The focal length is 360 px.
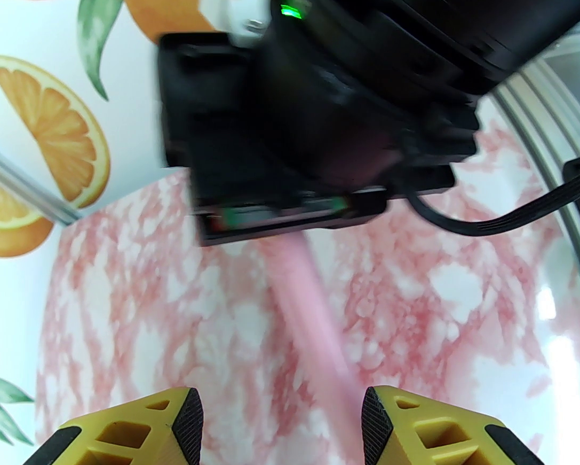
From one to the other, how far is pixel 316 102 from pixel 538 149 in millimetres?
313

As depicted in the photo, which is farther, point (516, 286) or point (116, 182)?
point (116, 182)

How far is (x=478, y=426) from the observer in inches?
2.46

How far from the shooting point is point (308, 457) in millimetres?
243

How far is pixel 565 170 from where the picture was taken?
0.25 metres

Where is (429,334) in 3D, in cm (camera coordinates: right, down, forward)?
(10.8, 7.9, 25.3)

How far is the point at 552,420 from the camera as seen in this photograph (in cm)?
17.5

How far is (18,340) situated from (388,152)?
619 mm

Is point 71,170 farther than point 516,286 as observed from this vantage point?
Yes

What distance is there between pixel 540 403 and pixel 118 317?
450 mm

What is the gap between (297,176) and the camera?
0.321ft

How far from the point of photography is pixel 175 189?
0.46 metres

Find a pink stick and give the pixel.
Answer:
[311,313]

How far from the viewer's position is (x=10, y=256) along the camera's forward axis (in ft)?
1.53

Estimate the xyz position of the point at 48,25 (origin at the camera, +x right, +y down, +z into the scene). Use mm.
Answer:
(-289, -248, 295)

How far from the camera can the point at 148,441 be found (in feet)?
0.20

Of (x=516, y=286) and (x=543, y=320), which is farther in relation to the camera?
(x=516, y=286)

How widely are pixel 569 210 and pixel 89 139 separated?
60.7cm
